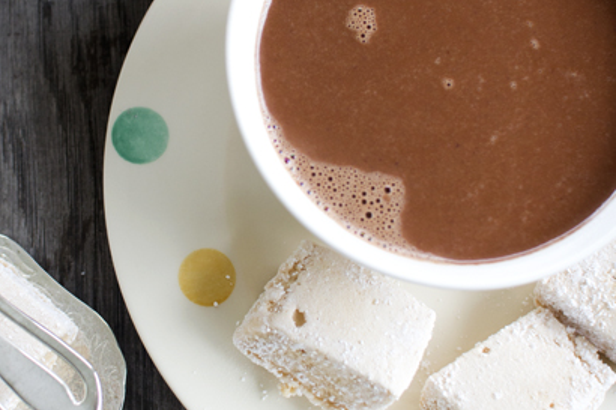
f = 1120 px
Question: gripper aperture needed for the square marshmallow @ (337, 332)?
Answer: 44 millimeters.

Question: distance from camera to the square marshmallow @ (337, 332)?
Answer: 281 millimeters.

